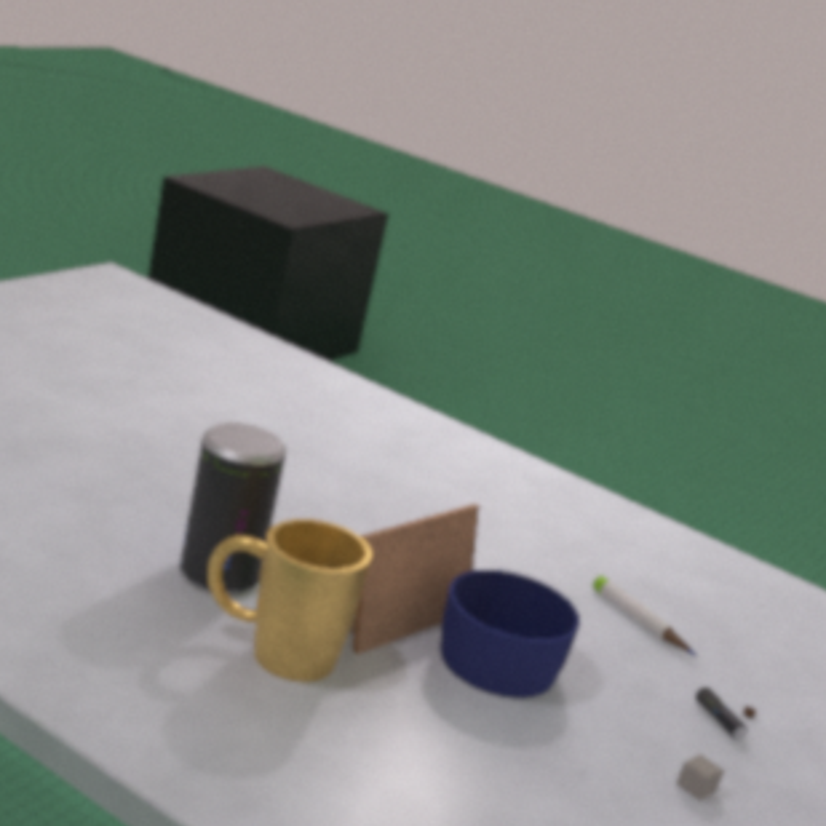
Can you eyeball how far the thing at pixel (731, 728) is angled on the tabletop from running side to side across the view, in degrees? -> 65
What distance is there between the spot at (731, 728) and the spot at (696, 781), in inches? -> 4
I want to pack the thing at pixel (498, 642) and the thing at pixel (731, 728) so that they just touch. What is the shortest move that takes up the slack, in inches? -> 4
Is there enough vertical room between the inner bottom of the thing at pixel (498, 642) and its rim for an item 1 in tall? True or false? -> true
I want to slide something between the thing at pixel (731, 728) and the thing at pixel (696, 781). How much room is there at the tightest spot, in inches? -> 3
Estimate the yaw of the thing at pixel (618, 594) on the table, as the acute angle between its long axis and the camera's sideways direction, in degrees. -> 53
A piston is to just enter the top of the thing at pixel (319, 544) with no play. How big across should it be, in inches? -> 3
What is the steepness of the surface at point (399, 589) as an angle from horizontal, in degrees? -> 79
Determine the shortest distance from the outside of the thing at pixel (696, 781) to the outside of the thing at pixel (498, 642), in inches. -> 5
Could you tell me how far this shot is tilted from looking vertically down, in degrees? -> 68
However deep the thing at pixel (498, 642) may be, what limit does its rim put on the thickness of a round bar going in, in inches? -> 4
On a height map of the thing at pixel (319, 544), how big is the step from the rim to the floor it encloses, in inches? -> 4
